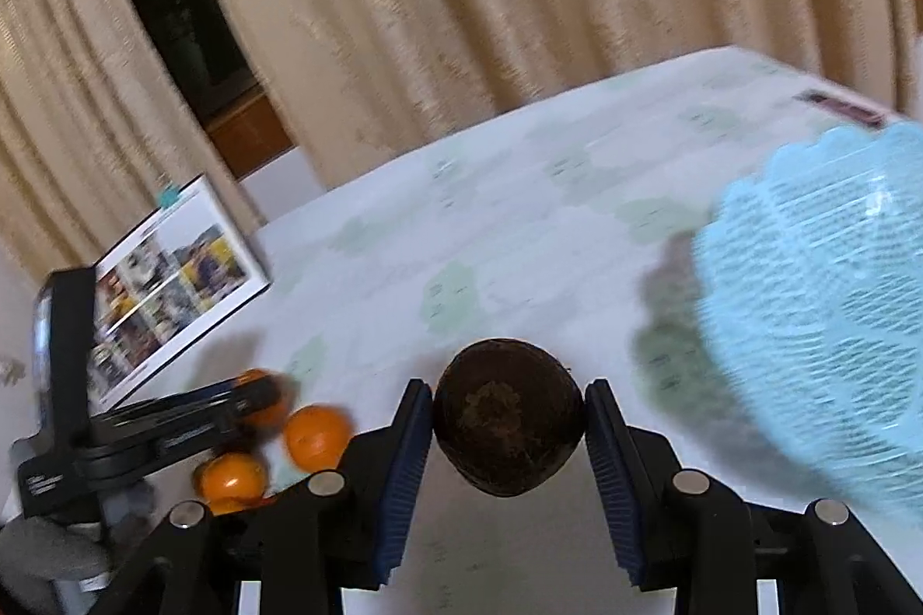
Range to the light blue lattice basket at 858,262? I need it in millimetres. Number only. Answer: 197
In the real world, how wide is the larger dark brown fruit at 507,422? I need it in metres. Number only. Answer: 0.041
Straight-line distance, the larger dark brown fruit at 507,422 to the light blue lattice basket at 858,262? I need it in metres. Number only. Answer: 0.205
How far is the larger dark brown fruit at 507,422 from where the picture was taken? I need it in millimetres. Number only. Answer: 112
